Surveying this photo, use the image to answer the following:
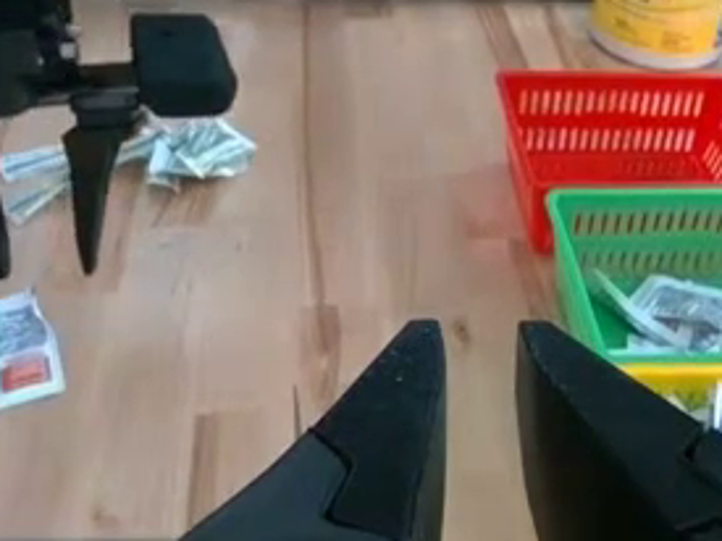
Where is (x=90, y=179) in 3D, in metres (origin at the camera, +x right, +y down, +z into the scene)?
(-0.119, -0.041, 0.385)

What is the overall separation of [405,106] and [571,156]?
12.0 centimetres

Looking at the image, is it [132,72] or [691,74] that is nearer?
[132,72]

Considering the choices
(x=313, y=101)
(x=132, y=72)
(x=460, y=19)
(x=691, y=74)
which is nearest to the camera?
(x=132, y=72)

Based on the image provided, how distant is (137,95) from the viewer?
374 mm

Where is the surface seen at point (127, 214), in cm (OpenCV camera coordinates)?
(-13.0, -3.2, 48.9)

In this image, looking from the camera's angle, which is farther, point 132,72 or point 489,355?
point 489,355

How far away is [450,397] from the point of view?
0.398 meters

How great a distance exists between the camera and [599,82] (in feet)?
1.662

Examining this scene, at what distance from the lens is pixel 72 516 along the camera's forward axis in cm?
35.2

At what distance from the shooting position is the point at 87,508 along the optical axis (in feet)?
1.161

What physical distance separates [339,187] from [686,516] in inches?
18.00

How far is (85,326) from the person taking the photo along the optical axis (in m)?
0.425

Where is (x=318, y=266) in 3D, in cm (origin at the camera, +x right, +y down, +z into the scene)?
(-2.2, -0.3, 46.0)

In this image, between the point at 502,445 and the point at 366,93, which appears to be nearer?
the point at 502,445

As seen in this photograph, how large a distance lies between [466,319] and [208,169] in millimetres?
182

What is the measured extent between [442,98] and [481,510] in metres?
0.317

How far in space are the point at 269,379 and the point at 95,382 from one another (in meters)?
0.078

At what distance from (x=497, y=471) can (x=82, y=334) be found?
0.678 ft

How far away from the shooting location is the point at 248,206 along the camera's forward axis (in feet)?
1.627

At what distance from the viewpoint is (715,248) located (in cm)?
44.4

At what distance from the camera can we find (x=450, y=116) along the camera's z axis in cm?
57.0

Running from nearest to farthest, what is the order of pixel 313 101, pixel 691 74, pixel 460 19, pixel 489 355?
pixel 489 355 → pixel 691 74 → pixel 313 101 → pixel 460 19
